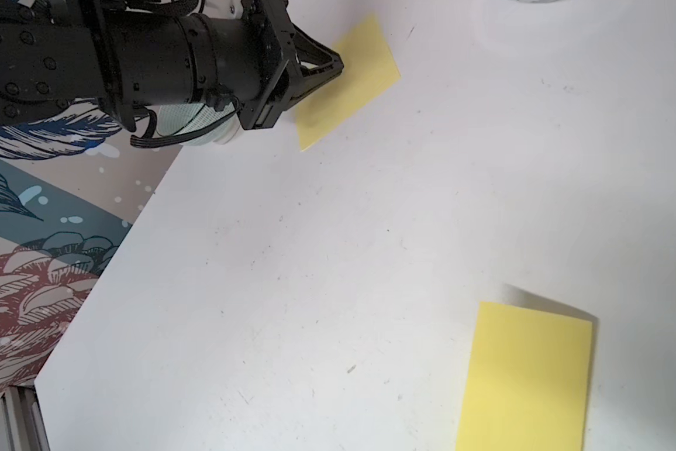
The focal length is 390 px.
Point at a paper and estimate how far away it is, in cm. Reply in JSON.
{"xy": [520, 437], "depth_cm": 19.9}
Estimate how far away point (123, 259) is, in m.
0.517
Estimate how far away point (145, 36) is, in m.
0.261
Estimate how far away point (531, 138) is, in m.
0.271
